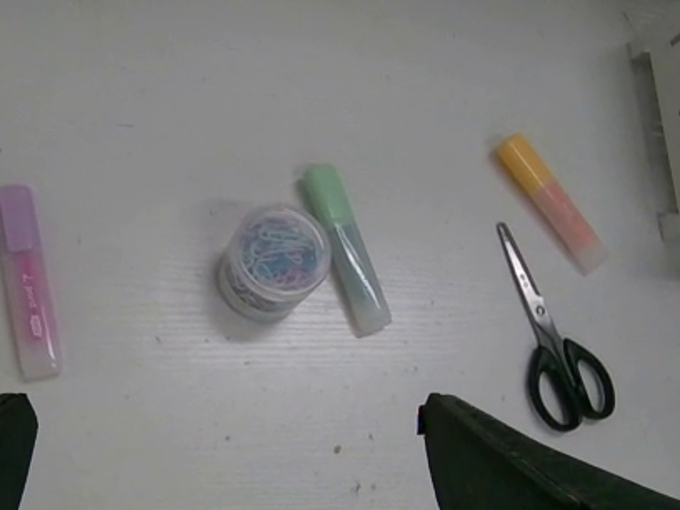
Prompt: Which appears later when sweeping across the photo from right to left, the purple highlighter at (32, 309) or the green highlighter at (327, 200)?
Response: the purple highlighter

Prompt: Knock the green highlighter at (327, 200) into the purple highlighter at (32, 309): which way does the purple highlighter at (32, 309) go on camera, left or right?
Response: left

